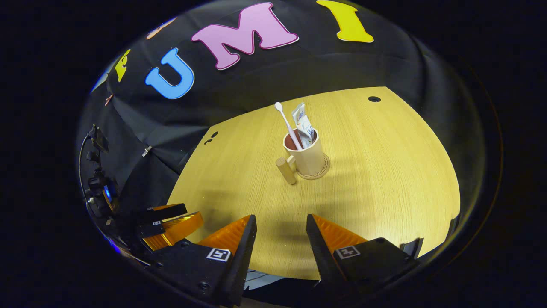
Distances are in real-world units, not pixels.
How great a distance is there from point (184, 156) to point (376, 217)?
1306 millimetres

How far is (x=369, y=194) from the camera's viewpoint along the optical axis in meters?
0.23

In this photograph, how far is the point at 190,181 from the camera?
54.8 cm

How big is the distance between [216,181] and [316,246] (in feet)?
1.52

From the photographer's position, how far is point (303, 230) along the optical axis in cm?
24.2

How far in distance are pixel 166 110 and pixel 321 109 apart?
0.93m

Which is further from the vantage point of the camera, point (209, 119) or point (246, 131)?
point (209, 119)

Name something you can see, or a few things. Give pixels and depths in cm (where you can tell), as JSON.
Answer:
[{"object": "round coaster", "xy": [322, 171], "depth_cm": 31.5}, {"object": "beige cup", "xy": [309, 156], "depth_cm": 27.4}, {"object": "white toothbrush", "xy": [284, 121]}, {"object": "toothpaste tube", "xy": [301, 123], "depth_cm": 26.2}]

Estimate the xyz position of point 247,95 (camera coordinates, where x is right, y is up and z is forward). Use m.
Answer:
(-0.137, 0.354, 0.619)

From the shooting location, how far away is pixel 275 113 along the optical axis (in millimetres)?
625

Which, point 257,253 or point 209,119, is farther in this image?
point 209,119

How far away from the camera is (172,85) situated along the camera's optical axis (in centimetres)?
47.9

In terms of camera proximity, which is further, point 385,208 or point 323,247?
point 385,208

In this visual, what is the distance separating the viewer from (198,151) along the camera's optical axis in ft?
2.37

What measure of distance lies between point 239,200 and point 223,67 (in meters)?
0.60

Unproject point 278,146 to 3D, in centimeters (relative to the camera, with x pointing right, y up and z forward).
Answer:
(1.5, 4.4, 45.4)

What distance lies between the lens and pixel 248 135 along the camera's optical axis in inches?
23.13

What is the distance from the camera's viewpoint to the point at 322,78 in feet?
1.60
